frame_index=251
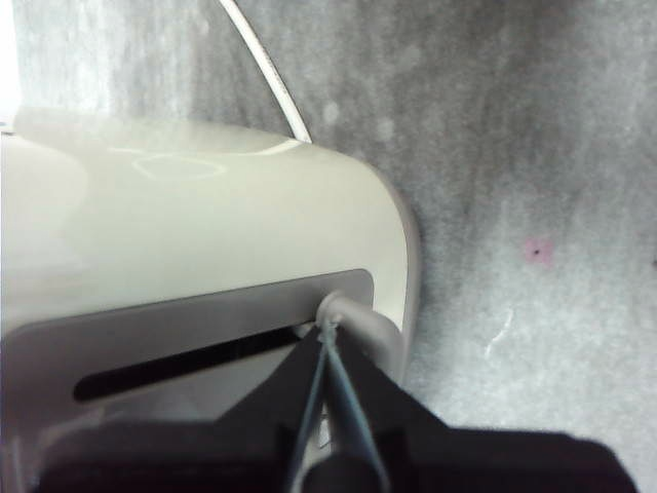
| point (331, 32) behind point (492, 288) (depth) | 4 centimetres |
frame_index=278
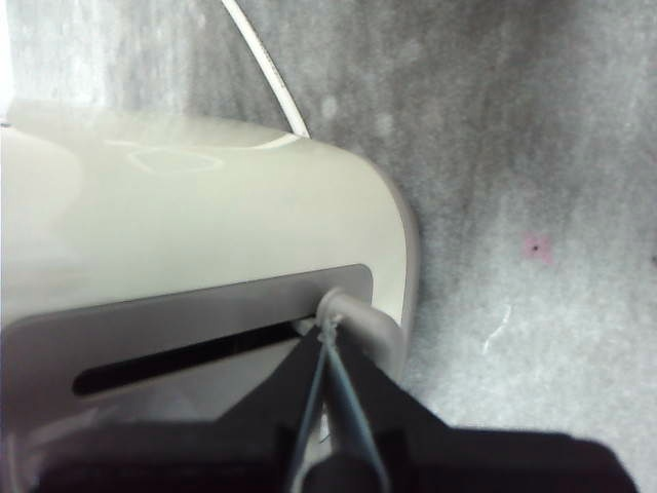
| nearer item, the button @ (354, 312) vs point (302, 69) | the button @ (354, 312) |
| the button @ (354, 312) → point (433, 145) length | 9 centimetres |
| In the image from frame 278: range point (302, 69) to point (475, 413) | 18 centimetres |
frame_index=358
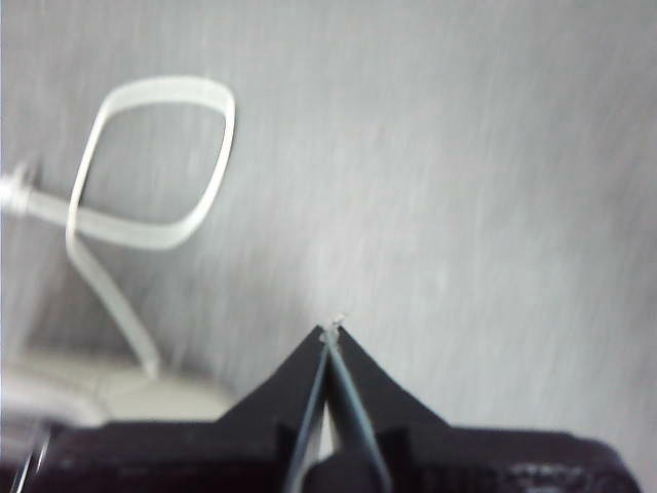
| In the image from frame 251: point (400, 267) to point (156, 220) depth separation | 6 centimetres |
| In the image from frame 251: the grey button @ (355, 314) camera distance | 14 centimetres |
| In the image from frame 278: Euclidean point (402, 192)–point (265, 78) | 12 centimetres |
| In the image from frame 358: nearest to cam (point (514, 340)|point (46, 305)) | point (514, 340) |
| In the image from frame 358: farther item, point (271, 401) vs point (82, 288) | point (82, 288) |
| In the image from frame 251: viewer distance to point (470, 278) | 18 centimetres |
